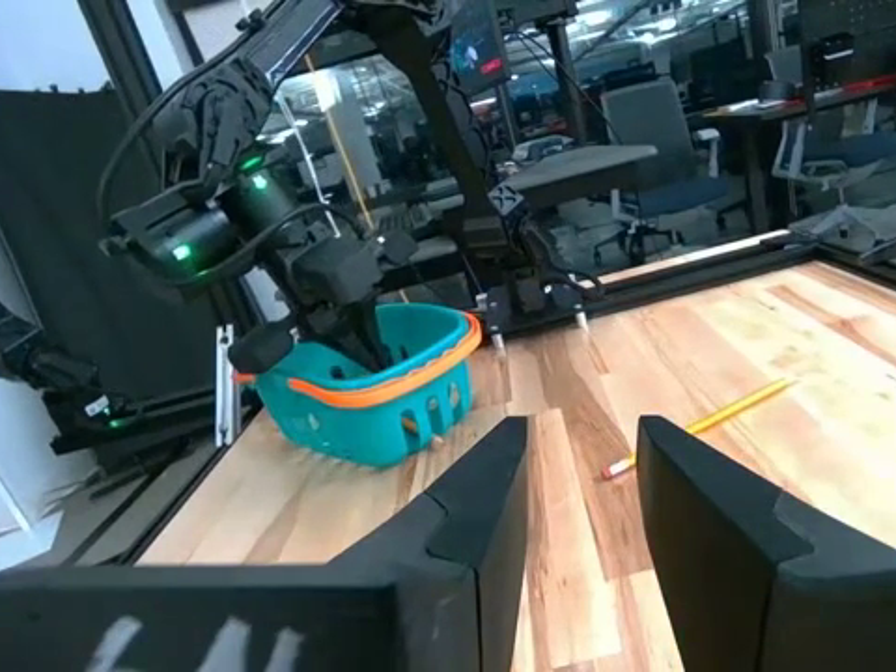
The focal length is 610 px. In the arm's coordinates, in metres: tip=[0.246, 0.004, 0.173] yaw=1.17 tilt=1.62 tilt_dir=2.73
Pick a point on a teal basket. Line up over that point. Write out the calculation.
Teal basket: pixel (368, 435)
Where the gripper would land: below the image
Error right in the image ≈ -0.181 m
Error up in the image ≈ 0.350 m
Image right, in the arm's axes = (cos(yaw), sin(yaw)) = (cos(1.17), sin(1.17)) = (0.390, 0.921)
Image up, in the arm's axes = (-sin(yaw), cos(yaw)) = (-0.921, 0.390)
Move = error right · image right + error up · image up = -0.181 · (0.390, 0.921) + 0.350 · (-0.921, 0.390) = (-0.393, -0.030) m
New position = tip + move = (0.246, 0.004) + (-0.393, -0.030) = (-0.147, -0.026) m
Distance to move = √((-0.393)² + (-0.030)²) = 0.394 m
Lined up before the move (within 0.02 m)? 0.394 ≥ 0.02, so no
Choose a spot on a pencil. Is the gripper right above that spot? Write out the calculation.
Pencil: pixel (747, 402)
Where the gripper would land: below the image
Error right in the image ≈ 0.124 m
Error up in the image ≈ 0.343 m
Image right, in the arm's axes = (cos(yaw), sin(yaw)) = (cos(1.17), sin(1.17)) = (0.390, 0.921)
Image up, in the arm's axes = (-sin(yaw), cos(yaw)) = (-0.921, 0.390)
Move = error right · image right + error up · image up = 0.124 · (0.390, 0.921) + 0.343 · (-0.921, 0.390) = (-0.268, 0.248) m
New position = tip + move = (0.246, 0.004) + (-0.268, 0.248) = (-0.022, 0.252) m
Distance to move = √((-0.268)² + 0.248²) = 0.365 m
Lined up (within 0.02 m)? 0.365 ≥ 0.02, so no
